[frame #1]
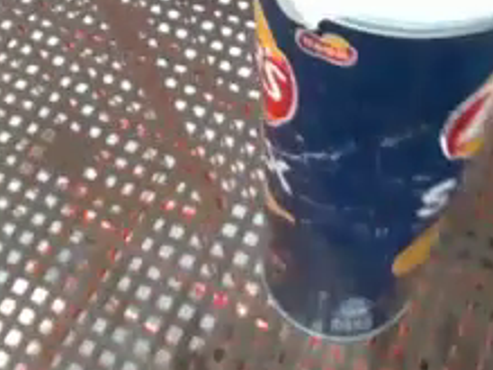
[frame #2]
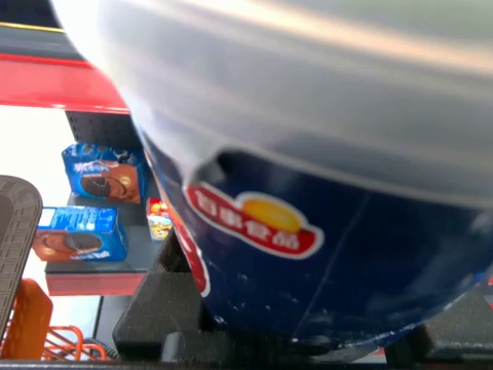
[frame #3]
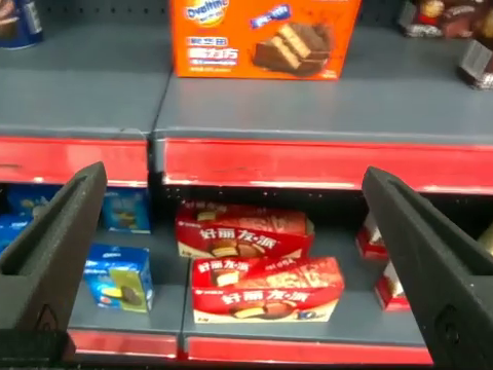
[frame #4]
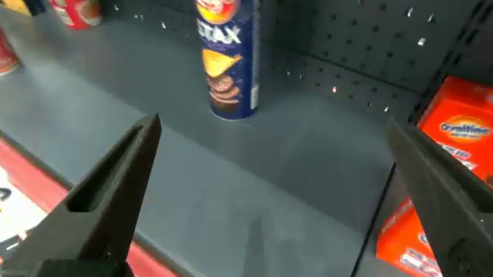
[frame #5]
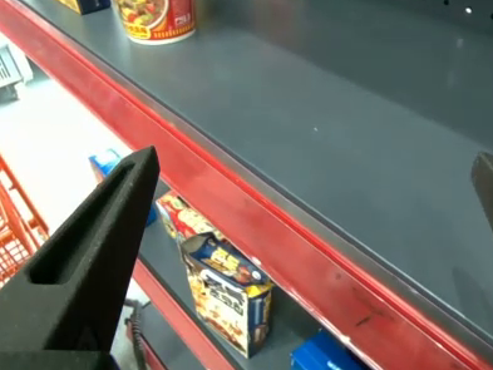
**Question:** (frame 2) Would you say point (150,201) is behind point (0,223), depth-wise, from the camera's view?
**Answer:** Yes

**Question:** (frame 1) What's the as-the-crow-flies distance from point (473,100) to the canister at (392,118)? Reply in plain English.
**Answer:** Straight line: 20mm.

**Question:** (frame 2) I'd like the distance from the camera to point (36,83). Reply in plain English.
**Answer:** The depth is 283mm.

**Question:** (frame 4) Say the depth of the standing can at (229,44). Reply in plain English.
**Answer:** Close to 310mm.

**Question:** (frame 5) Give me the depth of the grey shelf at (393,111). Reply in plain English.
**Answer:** Maybe 301mm.

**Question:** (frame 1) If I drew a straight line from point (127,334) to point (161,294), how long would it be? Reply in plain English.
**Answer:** roughly 25mm

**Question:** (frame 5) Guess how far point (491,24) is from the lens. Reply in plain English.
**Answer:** Somewhere near 379mm.

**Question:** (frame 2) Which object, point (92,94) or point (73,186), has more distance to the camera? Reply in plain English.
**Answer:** Point (73,186) is more distant.

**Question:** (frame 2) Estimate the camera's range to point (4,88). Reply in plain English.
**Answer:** Point (4,88) sits about 282mm away.

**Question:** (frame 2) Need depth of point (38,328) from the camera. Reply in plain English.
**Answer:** Roughly 287mm.

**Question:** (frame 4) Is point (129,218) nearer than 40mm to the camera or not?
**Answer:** No

